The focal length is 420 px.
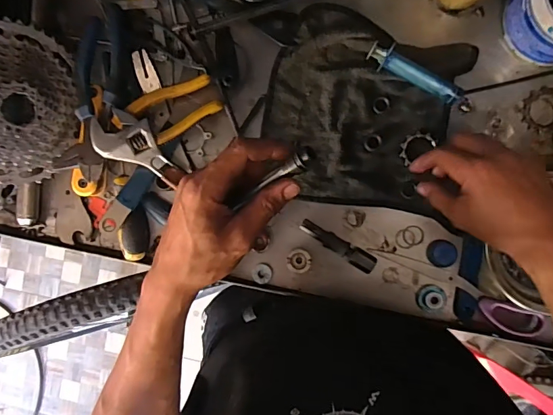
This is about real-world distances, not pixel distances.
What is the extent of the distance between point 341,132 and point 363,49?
0.330 ft

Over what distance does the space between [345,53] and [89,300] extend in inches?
22.82

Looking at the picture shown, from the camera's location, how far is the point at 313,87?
510 millimetres

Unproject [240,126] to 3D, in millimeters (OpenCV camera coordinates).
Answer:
(-45, -98, 510)

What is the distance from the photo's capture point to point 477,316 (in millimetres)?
493

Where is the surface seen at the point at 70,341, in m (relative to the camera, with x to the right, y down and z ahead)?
(-0.688, 0.446, 1.365)

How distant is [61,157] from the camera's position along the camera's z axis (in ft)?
1.577

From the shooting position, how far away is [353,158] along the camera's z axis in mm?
508

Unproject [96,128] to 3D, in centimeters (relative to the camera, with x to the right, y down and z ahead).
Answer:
(-20.1, -8.7, 45.5)

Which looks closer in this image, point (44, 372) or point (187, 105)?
point (187, 105)

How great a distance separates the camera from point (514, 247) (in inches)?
15.08

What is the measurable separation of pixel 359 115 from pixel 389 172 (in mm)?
75

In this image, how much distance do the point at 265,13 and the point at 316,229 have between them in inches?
10.36

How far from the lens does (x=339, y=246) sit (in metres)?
0.499

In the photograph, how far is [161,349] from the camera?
1.120 feet

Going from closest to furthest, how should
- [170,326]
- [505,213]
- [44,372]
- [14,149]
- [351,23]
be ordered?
[170,326], [505,213], [14,149], [351,23], [44,372]

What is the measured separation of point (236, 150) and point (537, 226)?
26.4 cm

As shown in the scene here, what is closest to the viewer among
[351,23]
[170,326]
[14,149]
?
[170,326]

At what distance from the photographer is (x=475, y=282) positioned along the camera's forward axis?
0.499 m

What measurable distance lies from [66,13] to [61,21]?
1.2 centimetres

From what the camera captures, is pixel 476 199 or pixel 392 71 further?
pixel 392 71

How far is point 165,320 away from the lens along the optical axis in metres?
0.332

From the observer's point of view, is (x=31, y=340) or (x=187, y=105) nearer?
(x=187, y=105)
